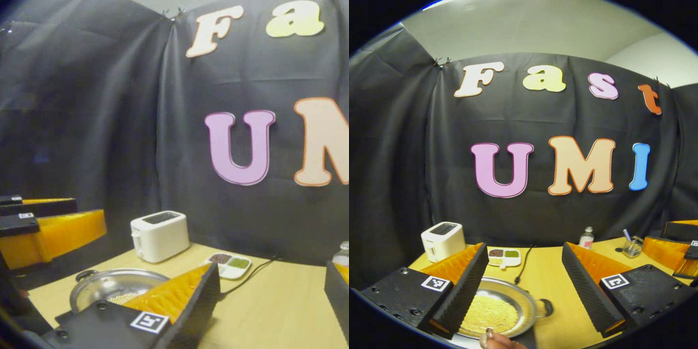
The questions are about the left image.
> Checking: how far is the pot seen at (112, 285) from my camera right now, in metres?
~0.491 metres
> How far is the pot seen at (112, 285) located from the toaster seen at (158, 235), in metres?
~0.289 metres
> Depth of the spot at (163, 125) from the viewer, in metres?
~1.031 metres
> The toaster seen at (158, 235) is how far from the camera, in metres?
~0.740 metres
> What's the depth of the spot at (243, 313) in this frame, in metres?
~0.449 metres
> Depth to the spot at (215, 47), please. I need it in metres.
~0.823 metres
